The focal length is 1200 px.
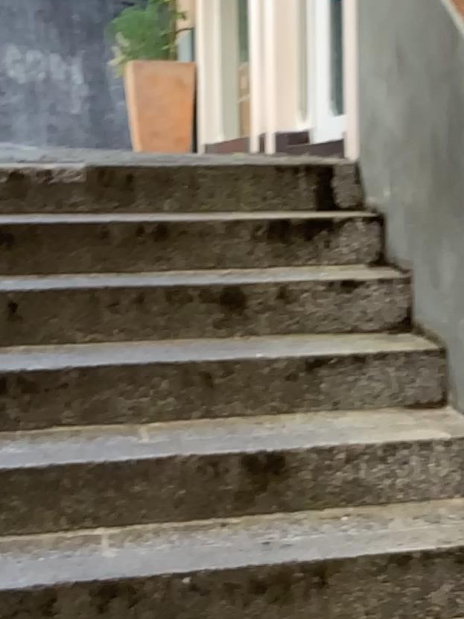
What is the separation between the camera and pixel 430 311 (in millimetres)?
3305

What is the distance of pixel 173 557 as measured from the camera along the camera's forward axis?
255 centimetres

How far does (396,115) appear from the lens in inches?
141

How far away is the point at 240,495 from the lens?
2.78 m

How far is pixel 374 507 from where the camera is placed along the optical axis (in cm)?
276

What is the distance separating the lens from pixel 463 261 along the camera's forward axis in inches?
119

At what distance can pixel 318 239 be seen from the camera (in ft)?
12.3

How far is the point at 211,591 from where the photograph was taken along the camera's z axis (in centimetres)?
257

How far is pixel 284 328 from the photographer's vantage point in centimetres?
329
